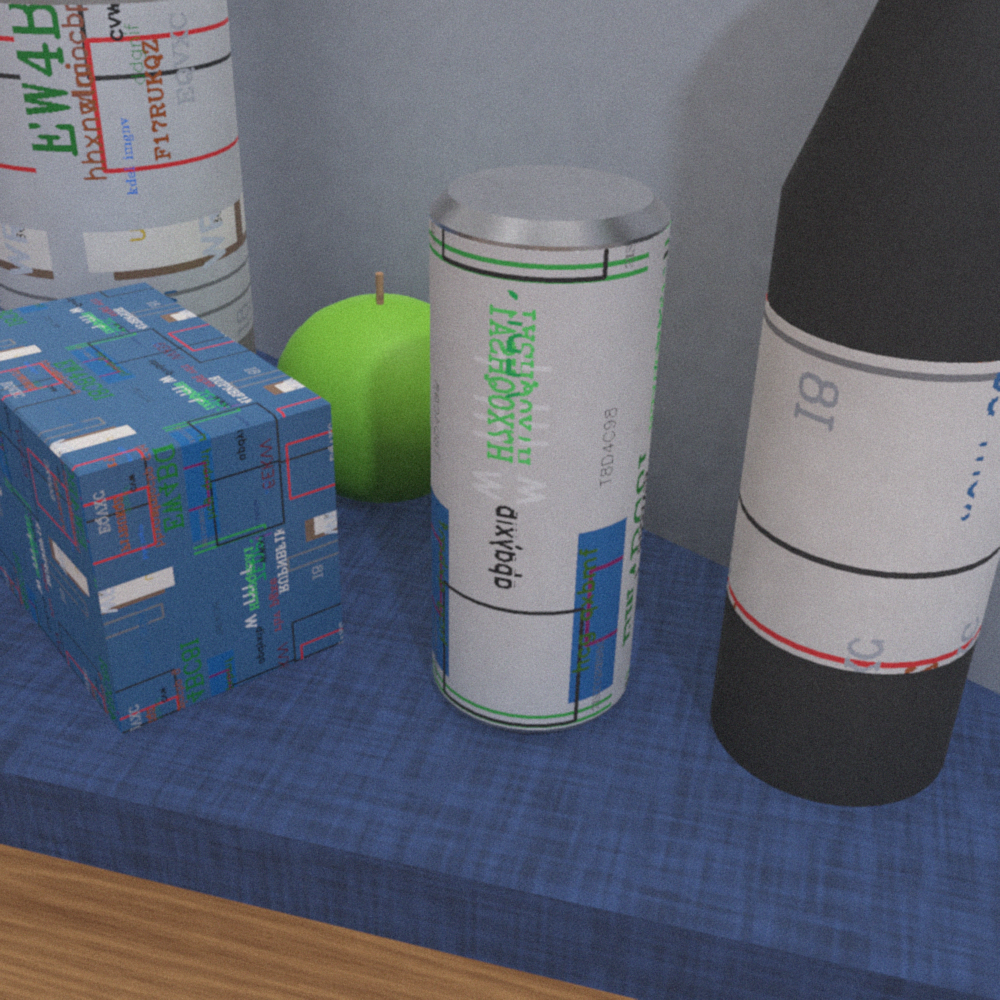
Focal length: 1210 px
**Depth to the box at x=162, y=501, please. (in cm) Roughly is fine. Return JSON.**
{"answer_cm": 29}

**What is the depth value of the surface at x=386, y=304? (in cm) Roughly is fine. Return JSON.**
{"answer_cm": 39}

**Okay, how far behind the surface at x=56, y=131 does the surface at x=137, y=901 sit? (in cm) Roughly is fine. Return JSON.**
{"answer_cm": 86}

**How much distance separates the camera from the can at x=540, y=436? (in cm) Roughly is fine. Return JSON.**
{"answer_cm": 26}

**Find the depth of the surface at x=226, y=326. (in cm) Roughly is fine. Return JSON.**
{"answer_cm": 42}

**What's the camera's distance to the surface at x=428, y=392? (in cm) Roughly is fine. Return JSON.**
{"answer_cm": 37}

